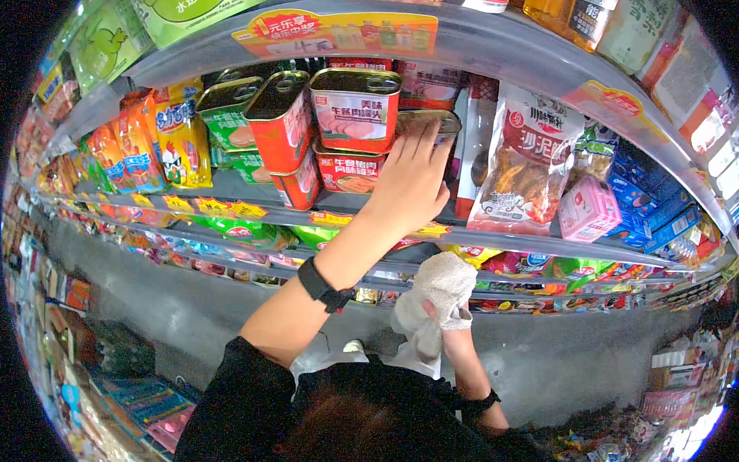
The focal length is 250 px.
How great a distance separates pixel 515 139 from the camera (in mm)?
273

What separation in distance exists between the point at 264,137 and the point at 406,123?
197 mm

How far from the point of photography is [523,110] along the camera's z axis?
9.96 inches

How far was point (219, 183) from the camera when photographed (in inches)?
15.92

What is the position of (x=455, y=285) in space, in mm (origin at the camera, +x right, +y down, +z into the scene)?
(111, 71, 304)

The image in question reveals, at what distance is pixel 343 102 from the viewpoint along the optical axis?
0.234 m

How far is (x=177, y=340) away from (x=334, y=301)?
1819mm

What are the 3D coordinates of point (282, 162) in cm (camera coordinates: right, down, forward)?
(-10.5, -8.2, 27.9)

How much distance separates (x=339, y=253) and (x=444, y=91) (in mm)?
271

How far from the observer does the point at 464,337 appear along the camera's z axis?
31.1 centimetres

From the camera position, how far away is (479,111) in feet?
0.956

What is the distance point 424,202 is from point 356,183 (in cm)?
13.5

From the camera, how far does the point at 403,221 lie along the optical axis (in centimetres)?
25.5

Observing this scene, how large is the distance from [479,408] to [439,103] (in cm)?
48.0

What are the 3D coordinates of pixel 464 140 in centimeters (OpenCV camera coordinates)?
(13.6, -13.1, 32.4)

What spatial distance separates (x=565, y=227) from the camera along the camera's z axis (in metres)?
0.335

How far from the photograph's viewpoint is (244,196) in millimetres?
403
